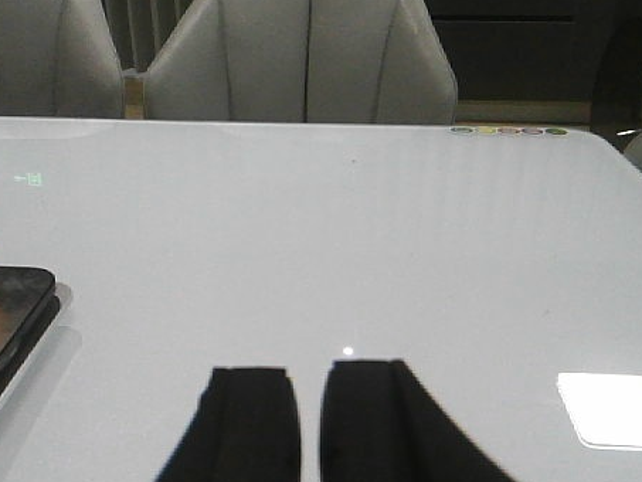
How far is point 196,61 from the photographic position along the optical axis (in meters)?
1.082

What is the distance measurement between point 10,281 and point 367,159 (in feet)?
1.393

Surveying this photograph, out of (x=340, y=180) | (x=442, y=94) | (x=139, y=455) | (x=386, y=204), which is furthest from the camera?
(x=442, y=94)

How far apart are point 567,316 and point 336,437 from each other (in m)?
0.430

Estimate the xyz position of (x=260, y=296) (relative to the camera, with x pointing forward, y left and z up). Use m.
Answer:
(0.502, 0.044, -0.040)

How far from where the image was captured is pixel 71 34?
1.069m

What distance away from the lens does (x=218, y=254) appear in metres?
0.558

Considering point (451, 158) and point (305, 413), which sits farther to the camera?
point (451, 158)

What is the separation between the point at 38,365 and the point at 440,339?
0.252 meters

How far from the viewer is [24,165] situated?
0.726 metres

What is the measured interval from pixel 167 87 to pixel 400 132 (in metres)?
0.408

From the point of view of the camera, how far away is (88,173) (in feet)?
2.324

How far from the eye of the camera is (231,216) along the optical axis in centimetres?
62.4

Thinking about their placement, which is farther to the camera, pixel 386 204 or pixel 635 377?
pixel 386 204

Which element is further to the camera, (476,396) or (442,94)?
(442,94)

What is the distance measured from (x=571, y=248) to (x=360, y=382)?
511mm

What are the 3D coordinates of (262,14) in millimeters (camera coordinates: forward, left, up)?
(1115, 94, 364)

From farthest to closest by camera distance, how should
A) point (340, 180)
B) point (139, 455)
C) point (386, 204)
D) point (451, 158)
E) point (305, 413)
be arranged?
point (451, 158), point (340, 180), point (386, 204), point (305, 413), point (139, 455)

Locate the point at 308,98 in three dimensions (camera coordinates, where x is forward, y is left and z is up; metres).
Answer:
(1.149, 0.021, 0.236)

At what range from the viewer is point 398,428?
0.097 meters

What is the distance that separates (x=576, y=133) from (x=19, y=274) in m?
0.656

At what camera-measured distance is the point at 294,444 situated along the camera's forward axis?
0.094m

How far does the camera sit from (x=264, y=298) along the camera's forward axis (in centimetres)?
50.0
